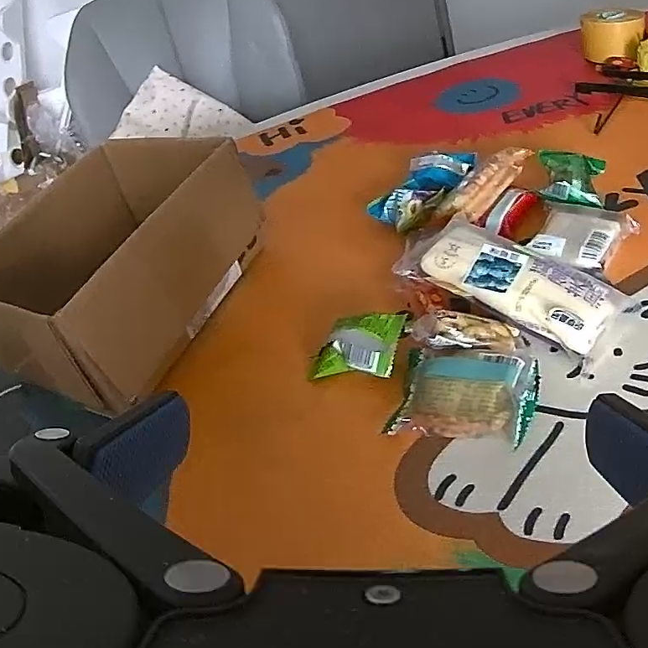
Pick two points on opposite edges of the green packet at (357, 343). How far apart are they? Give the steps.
Real size ≈ 3.4 cm
Endpoints: (357, 316), (359, 372)
Size in the image = √((359 − 357)² + (372 − 316)²) = 56 px
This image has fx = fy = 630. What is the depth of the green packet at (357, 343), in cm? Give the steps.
Depth = focal length × real size ÷ size in the image = 630 × 3.4 ÷ 56 = 38.2 cm
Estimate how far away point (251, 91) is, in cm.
124.8
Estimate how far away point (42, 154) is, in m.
1.75
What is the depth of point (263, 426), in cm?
36.2
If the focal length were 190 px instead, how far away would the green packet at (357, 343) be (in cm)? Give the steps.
Depth = focal length × real size ÷ size in the image = 190 × 3.4 ÷ 56 = 11.5 cm
